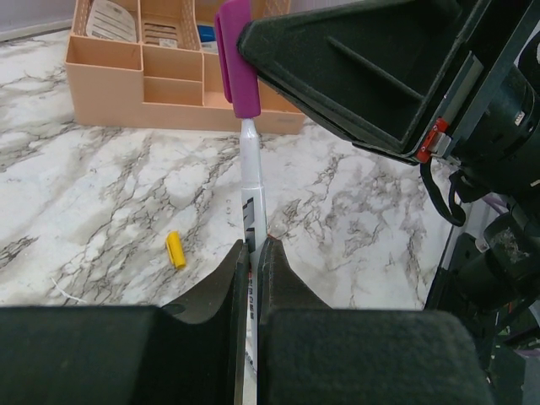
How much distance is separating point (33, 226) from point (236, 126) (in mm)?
291

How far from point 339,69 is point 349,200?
0.366 m

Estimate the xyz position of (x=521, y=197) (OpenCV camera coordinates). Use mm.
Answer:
(171, -6, 226)

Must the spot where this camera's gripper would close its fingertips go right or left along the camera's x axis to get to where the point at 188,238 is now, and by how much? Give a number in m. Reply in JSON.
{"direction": "left", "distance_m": 0.089}

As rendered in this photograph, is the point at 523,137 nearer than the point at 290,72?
No

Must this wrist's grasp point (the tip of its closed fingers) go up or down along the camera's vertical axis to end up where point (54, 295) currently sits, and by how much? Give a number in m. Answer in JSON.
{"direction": "down", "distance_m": 0.063}

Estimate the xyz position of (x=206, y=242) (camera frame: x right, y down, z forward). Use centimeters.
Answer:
(-7.6, 4.1, 37.8)

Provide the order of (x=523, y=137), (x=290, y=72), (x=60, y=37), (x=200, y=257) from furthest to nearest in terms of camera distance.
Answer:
(x=60, y=37), (x=200, y=257), (x=523, y=137), (x=290, y=72)

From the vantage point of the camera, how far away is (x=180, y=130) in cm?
48.0

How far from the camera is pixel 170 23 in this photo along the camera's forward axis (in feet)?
2.140

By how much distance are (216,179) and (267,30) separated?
331mm

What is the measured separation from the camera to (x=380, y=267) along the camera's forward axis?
426mm

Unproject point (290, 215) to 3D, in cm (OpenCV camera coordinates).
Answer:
(2.3, 1.1, 43.8)

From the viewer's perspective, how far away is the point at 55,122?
0.425m

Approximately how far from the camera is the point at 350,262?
417mm

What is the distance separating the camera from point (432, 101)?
14.1 centimetres

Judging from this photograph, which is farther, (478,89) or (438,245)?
(438,245)

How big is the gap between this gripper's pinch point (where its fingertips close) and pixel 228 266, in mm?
42

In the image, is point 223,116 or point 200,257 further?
point 223,116

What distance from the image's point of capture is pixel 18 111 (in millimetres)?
420

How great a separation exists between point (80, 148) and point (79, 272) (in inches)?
6.77

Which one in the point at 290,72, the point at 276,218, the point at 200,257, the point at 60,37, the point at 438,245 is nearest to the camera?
the point at 290,72

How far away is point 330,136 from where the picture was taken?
22.60 inches

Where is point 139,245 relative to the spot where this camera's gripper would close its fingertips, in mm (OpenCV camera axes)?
(-136, 23, 205)

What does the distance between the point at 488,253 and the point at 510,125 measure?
0.909ft

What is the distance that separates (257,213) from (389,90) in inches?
3.07

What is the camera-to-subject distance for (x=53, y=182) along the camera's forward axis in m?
0.371
